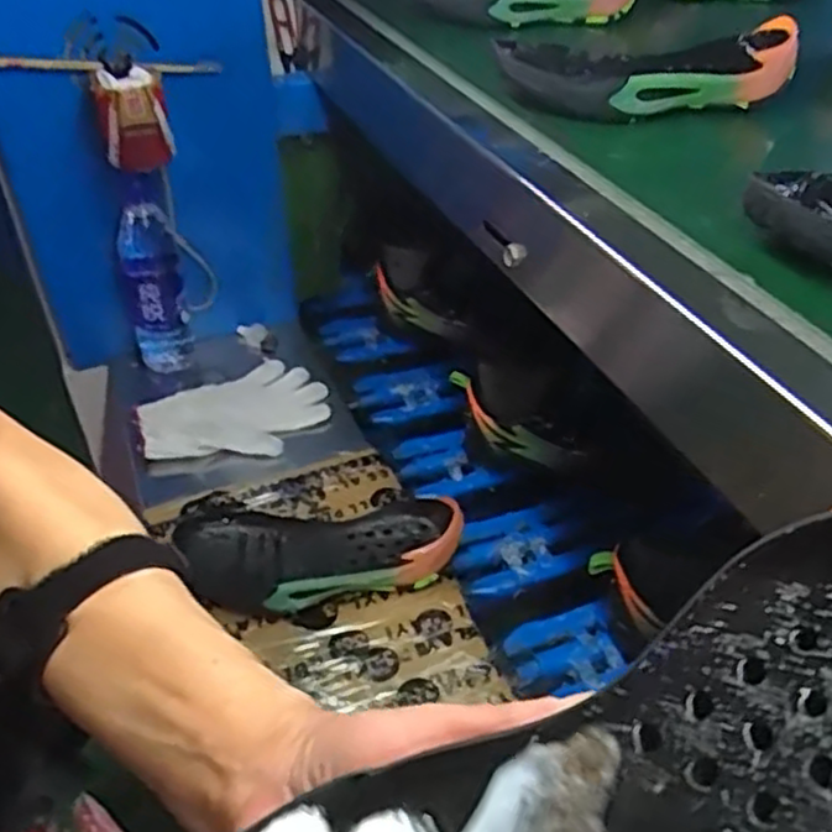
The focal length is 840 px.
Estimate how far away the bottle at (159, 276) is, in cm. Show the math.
Edges: (138, 199), (167, 375)
Real size ≈ 20.4 cm
Size in pixels = √((167 − 138)² + (375 − 199)²) = 178 px
Depth = focal length × real size ÷ size in pixels = 840 × 20.4 ÷ 178 = 96.3 cm
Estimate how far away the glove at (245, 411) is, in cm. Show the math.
Edges: (143, 454), (328, 388)
Real size ≈ 21.5 cm
Size in pixels = √((328 − 143)² + (454 − 388)²) = 196 px
Depth = focal length × real size ÷ size in pixels = 840 × 21.5 ÷ 196 = 92.1 cm
